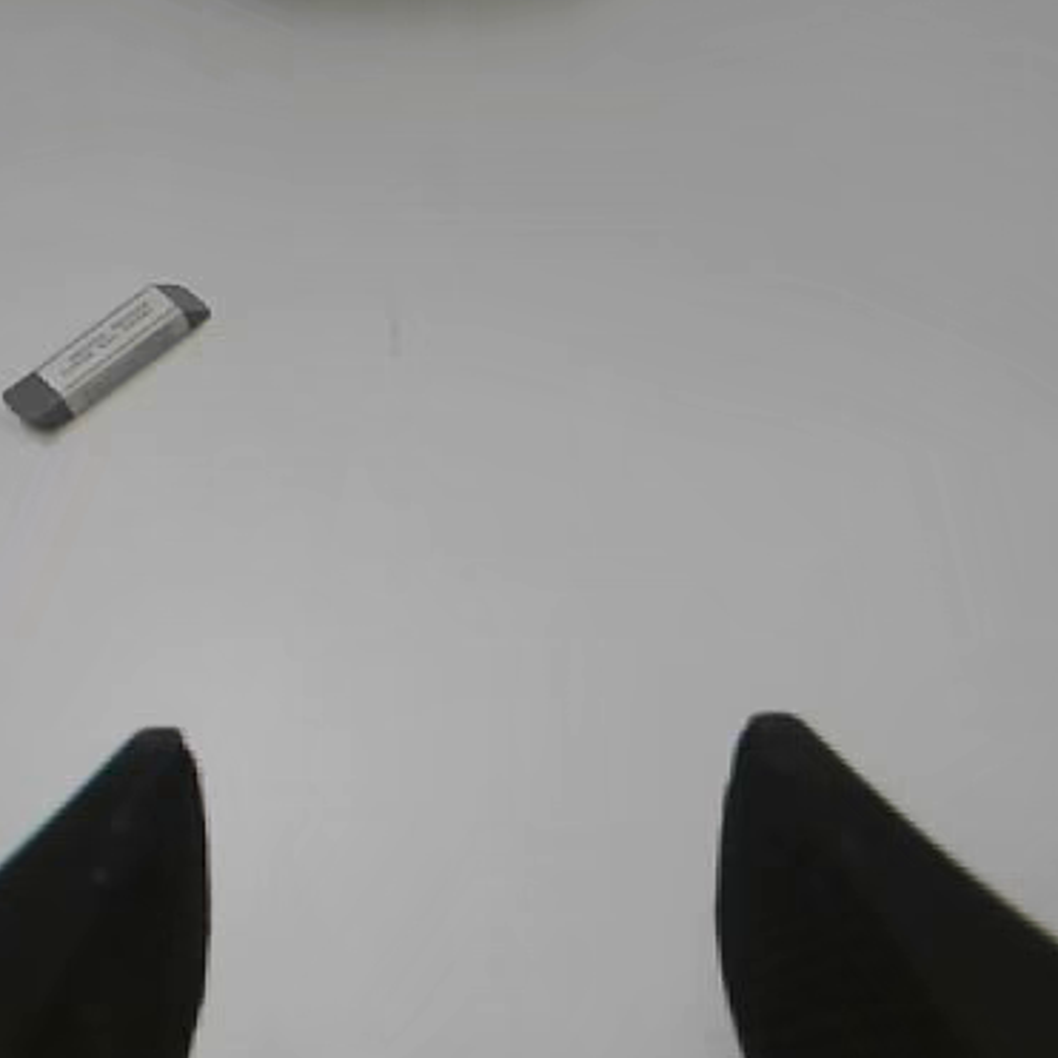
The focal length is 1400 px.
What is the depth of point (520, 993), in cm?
32.8
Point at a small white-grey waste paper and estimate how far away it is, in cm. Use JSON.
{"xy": [163, 315], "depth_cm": 41.6}
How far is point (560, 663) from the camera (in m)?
0.367
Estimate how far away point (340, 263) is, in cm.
43.4
